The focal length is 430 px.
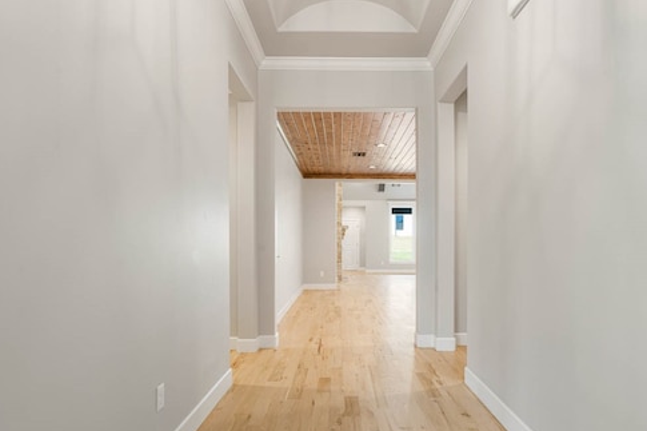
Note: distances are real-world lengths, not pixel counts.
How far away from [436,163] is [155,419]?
10.5 feet

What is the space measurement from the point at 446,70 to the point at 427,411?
2754 mm

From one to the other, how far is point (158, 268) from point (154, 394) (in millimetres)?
535

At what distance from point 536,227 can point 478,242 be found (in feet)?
2.81

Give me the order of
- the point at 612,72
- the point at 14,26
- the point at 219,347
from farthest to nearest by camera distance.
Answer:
the point at 219,347, the point at 612,72, the point at 14,26

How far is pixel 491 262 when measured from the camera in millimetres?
2555

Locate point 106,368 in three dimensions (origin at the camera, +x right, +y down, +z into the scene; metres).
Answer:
(-0.73, 0.52, 1.49)

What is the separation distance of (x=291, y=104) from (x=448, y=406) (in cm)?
303

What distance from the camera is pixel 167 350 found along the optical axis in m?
2.00

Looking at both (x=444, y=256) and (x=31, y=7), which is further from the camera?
(x=444, y=256)

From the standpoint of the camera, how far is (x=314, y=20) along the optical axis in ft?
12.2

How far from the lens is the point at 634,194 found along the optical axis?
4.28 feet

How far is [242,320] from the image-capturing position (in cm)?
398

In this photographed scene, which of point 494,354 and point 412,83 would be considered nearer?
point 494,354

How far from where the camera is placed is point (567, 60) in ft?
5.68

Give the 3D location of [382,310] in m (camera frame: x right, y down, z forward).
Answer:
(0.92, 1.48, 6.60)

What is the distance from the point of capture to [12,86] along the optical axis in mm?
1121

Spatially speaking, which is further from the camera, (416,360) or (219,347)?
(416,360)

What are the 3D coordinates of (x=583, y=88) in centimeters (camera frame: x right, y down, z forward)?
(99, -48, 161)

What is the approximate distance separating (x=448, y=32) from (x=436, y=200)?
1445 mm

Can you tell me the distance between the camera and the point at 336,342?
4.43 meters

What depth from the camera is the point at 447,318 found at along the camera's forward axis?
13.0 ft

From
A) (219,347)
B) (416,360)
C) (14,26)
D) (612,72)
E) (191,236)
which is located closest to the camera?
(14,26)
